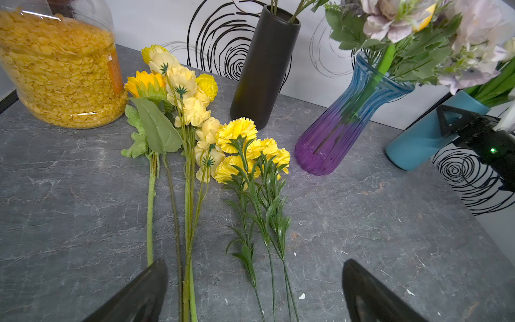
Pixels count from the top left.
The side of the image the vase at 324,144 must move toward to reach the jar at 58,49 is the left.
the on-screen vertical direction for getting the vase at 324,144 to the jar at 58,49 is up
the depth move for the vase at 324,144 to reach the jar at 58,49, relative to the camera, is closer
